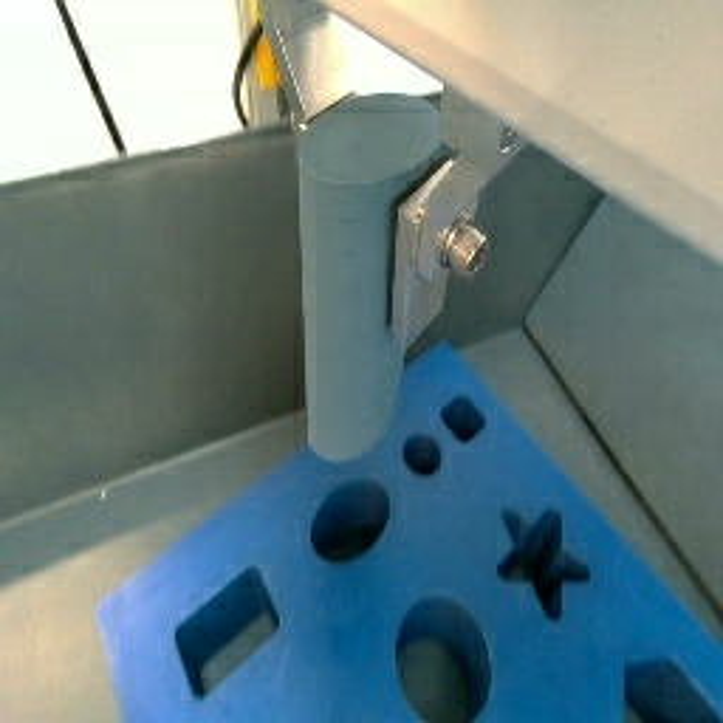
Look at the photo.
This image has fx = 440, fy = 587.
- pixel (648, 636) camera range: 0.201 meters.
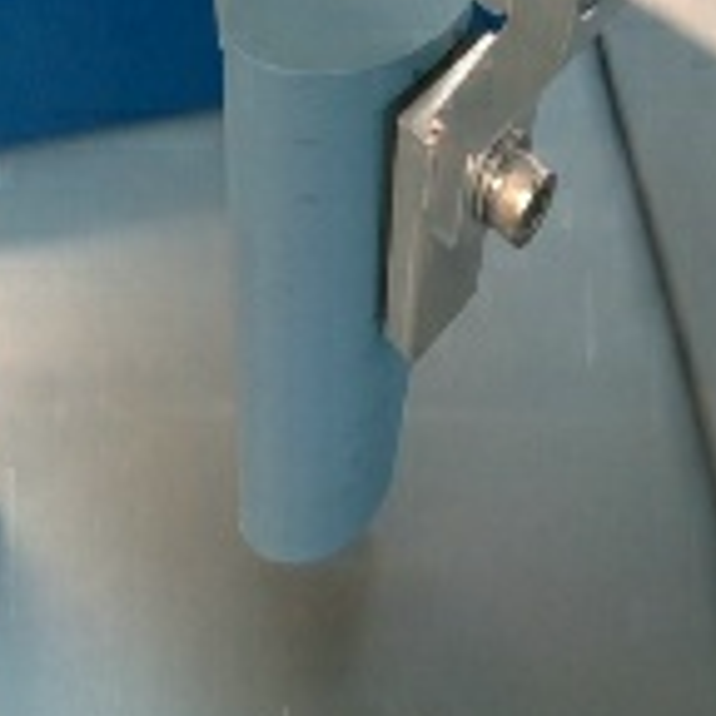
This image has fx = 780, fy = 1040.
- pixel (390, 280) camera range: 0.140 meters.
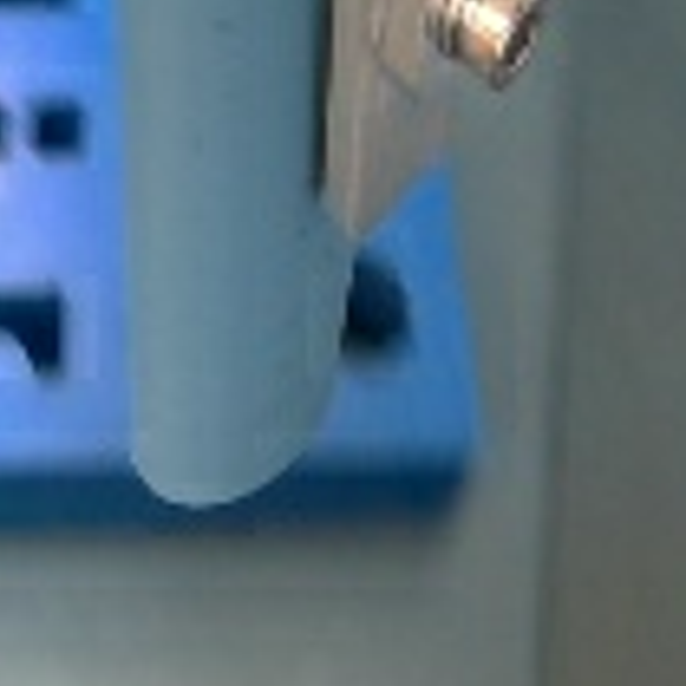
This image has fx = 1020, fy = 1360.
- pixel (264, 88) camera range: 0.122 meters.
